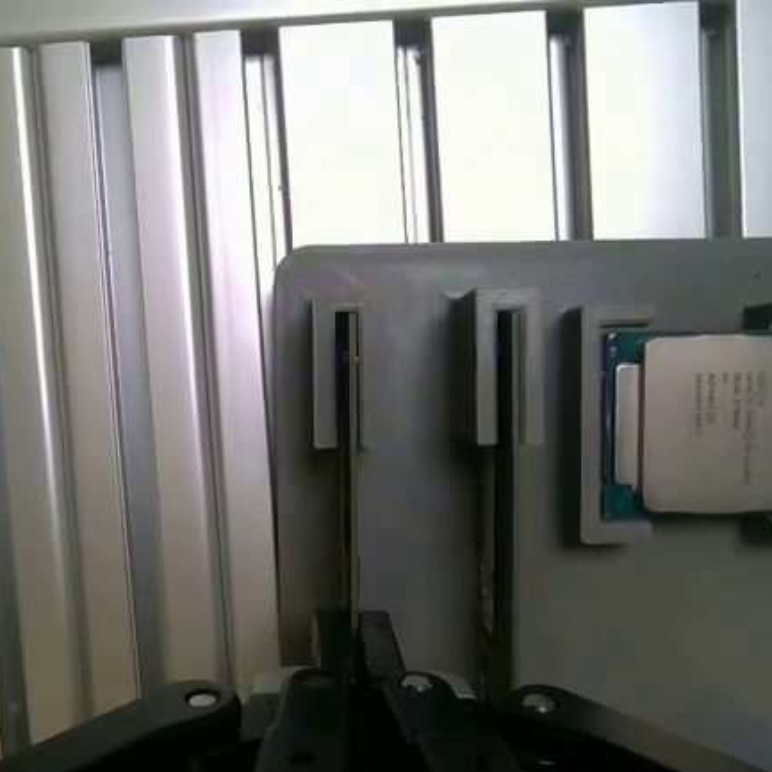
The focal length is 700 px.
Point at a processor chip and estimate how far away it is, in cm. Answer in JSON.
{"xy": [717, 393], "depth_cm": 16.3}
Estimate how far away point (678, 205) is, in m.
0.18
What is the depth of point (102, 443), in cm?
18.7
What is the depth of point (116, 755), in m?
0.09
